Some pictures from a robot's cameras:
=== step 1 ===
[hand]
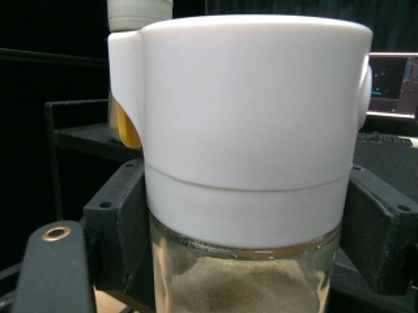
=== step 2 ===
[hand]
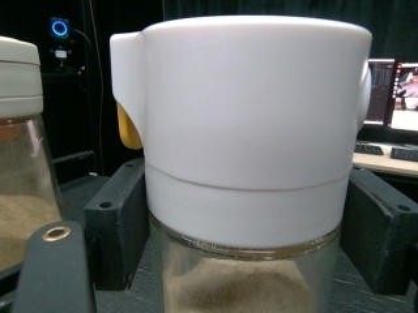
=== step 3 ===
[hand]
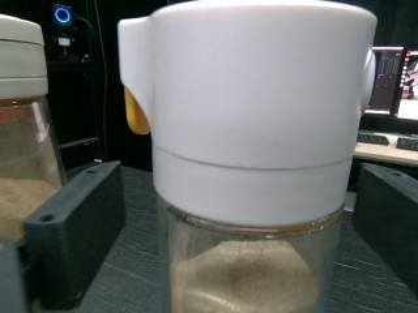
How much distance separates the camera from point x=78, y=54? Looks like 1.208 meters.
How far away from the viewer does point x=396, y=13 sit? 1.409 meters from the camera.
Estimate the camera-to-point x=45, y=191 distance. It's roughly 0.143 meters from the lens.
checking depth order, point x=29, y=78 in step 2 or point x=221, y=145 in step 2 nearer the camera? Point x=221, y=145 in step 2 is closer.
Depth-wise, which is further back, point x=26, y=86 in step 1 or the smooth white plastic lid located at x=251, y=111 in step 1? I think point x=26, y=86 in step 1.
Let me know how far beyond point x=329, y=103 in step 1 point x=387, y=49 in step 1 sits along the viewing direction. Roughly 1.511 meters.
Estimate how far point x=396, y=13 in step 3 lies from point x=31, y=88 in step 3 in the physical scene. The distance is about 1.782 meters.
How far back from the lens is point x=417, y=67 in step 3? 1.278 meters.
